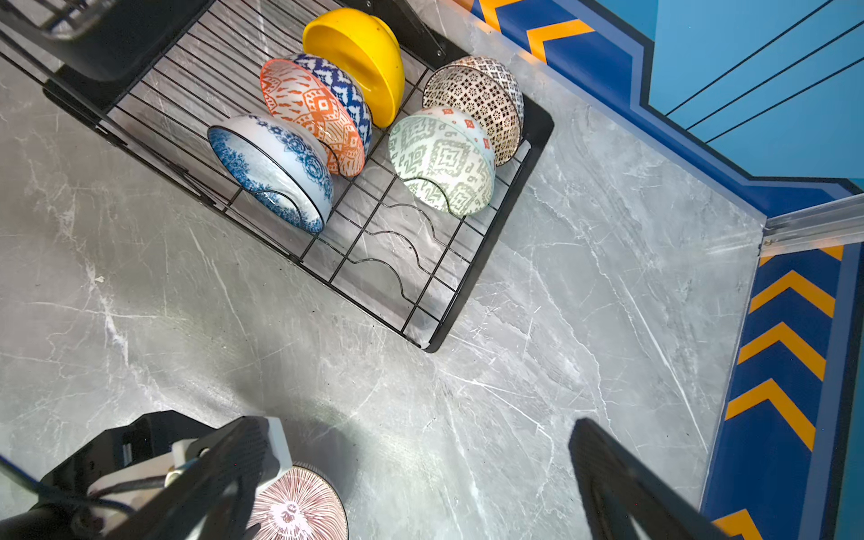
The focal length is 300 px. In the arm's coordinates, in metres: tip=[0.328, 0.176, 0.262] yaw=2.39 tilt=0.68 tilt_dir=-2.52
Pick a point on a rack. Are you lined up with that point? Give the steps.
Rack: at (471, 273)
Spot straight below the gripper: (383, 355)
Offset right in the picture ≈ 0.090 m
Offset up in the picture ≈ 0.081 m
Picture right, in the arm's axes = (cos(yaw), sin(yaw)) = (cos(2.39), sin(2.39)) = (-0.731, 0.683)
Picture up, in the arm's axes = (-sin(yaw), cos(yaw)) = (-0.683, -0.731)
Move = offset right × picture right + offset up × picture up = 0.090 × (-0.731, 0.683) + 0.081 × (-0.683, -0.731) = (-0.121, 0.002) m
Goal = tip + move = (0.328, 0.176) + (-0.121, 0.002) = (0.207, 0.178) m
Distance to move = √((-0.121)² + 0.002²) = 0.121 m
Lined up (within 0.02 m)? 0.121 ≥ 0.02, so no
